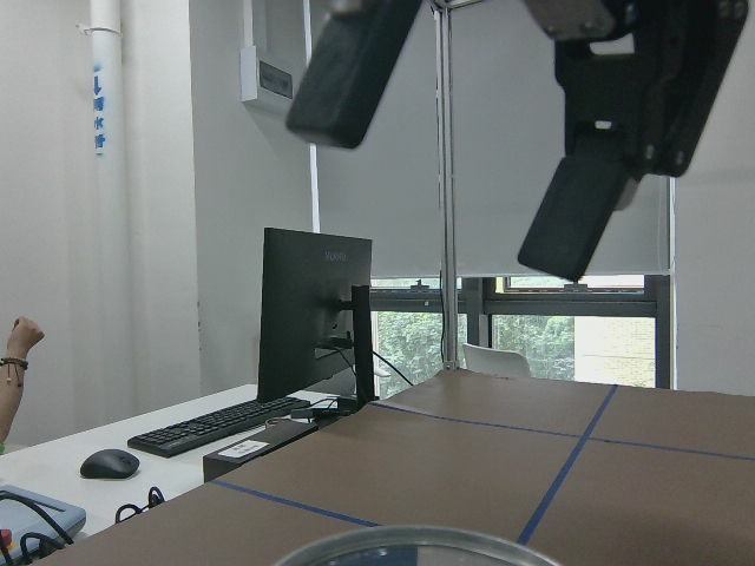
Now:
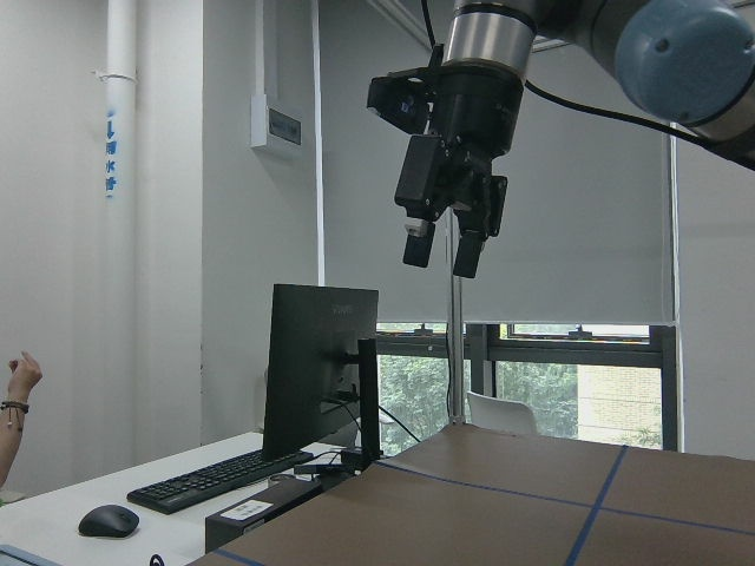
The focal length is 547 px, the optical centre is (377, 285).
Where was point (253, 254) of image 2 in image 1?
[246, 211]
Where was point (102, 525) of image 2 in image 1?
[103, 467]
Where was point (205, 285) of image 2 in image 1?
[200, 243]
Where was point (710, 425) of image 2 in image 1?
[703, 371]
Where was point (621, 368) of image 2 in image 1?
[615, 319]
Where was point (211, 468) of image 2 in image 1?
[210, 416]
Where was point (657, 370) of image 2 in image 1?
[652, 321]
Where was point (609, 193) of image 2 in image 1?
hidden
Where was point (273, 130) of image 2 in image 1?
[263, 83]
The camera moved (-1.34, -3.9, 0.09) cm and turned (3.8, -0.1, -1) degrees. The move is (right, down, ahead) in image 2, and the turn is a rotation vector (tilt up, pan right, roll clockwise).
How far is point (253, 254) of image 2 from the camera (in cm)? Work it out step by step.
Same point in image 1: (246, 211)
Lens distortion: small
Corrected for the turn = (246, 211) rotated by (-3.8, 0.1, 1) degrees = (249, 245)
Shift in y = 245 − 254 = -9 px, too small to triangulate
Depth by eye ≈ 252.5 cm
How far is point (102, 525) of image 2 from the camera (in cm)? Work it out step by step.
Same point in image 1: (103, 467)
Lens distortion: small
Corrected for the turn = (103, 467) rotated by (-3.8, 0.1, 1) degrees = (94, 503)
Shift in y = 503 − 525 = -22 px
Pixels from centre = 503 − 285 = 218 px
Depth = (focal length × move down − pixels from centre × move ahead) / shift = (547 × (-3.9) − 218 × 0.09) / (-22) = (-2133.3 − 19.62) / (-22) = -2152.92 / (-22) = 97.9 cm
